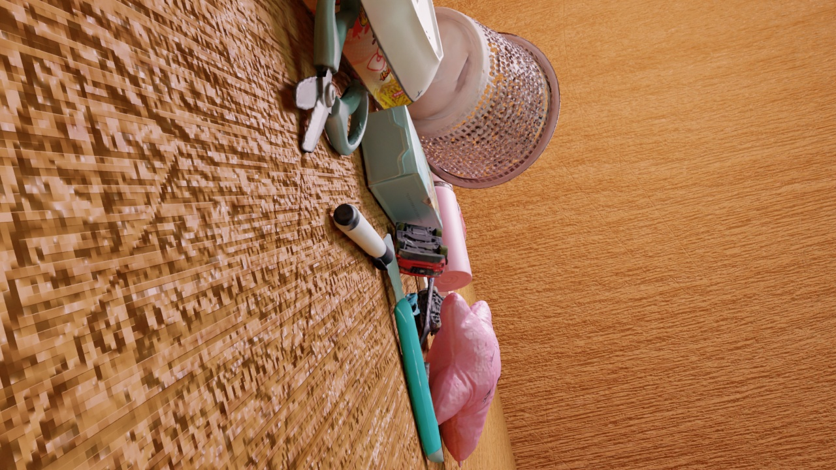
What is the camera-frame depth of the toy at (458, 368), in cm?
64.6
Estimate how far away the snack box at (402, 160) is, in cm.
62.9
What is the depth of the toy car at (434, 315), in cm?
69.2
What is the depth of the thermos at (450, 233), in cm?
89.8
